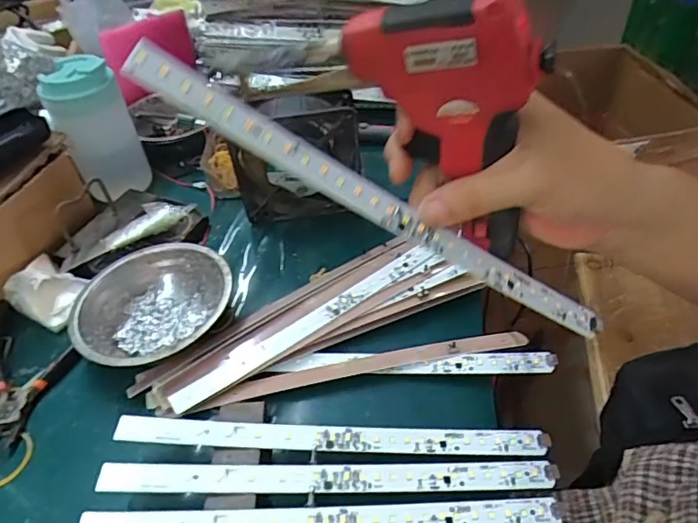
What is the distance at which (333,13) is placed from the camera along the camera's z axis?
677 millimetres

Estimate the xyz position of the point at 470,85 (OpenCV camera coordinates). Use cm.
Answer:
(5.6, -8.2, 24.3)

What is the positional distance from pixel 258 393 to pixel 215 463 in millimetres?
63

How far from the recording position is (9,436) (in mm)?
384

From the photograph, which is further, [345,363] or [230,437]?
[345,363]

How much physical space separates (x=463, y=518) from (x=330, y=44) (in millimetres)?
281

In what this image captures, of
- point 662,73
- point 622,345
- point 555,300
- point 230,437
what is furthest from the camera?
point 662,73

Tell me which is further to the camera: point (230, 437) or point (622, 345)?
point (622, 345)

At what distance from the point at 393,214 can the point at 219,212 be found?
0.344m

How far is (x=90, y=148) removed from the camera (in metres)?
0.555

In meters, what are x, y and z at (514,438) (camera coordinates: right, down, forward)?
(0.111, 0.119, 0.352)

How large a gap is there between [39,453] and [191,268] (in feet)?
0.595

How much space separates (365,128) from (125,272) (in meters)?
0.318

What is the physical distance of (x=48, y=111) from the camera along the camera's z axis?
512 mm

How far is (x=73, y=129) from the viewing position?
0.530m

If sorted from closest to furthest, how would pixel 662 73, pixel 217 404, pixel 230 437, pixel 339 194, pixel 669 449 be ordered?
pixel 339 194
pixel 230 437
pixel 217 404
pixel 669 449
pixel 662 73

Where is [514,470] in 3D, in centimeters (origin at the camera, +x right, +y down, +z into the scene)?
(10.6, 13.4, 33.7)

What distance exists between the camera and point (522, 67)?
23.6cm

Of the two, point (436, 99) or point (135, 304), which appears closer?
point (436, 99)

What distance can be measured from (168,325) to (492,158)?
0.306 meters

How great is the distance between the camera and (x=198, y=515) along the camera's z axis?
315mm

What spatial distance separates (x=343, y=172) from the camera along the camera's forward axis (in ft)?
0.832

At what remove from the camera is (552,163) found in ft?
0.828
